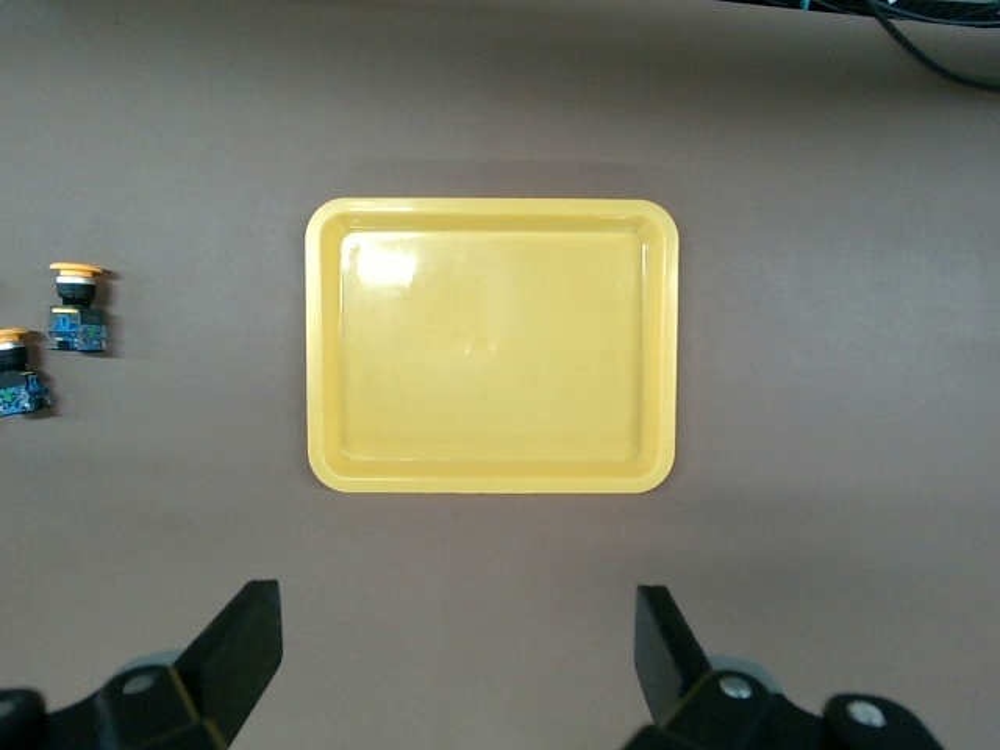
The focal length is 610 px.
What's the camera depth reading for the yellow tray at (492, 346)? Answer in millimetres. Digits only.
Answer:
571
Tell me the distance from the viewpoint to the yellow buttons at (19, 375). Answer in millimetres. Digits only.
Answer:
550
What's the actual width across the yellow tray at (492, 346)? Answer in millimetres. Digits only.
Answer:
335
